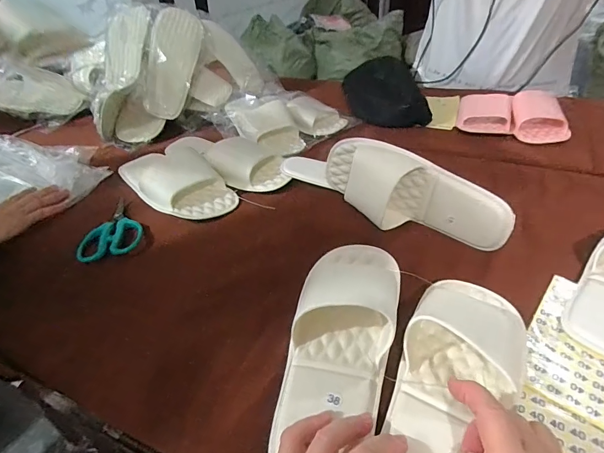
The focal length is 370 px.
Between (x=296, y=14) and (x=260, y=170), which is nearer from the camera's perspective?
(x=260, y=170)

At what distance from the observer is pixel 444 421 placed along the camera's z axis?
0.29m

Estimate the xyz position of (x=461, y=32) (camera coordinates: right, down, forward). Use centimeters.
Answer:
(38.4, -46.7, 89.3)

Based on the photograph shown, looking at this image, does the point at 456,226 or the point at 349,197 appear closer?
the point at 456,226

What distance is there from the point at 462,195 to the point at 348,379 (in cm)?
25.1

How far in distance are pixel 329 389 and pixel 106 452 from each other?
720 millimetres

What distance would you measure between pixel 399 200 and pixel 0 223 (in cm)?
55.8

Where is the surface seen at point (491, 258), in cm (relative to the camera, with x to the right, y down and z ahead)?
(23.0, 3.8, 45.4)

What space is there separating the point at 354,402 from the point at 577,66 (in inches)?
59.99

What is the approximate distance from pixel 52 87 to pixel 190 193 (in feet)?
1.77

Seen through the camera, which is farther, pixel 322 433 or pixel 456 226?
pixel 456 226

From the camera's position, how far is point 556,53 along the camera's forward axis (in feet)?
2.77

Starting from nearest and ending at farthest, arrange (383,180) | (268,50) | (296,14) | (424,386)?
(424,386) < (383,180) < (268,50) < (296,14)

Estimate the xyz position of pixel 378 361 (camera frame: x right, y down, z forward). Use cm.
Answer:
(6.7, 11.9, 33.1)

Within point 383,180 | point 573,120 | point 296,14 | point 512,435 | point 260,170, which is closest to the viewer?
point 512,435

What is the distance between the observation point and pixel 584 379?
324 millimetres

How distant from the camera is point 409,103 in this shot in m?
0.74

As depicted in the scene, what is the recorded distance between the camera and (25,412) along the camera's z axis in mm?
1057

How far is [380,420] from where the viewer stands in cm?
30.0

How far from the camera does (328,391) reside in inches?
12.31

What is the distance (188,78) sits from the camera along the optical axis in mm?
781

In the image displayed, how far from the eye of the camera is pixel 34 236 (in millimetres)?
561

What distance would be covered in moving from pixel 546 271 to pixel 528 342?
0.386ft
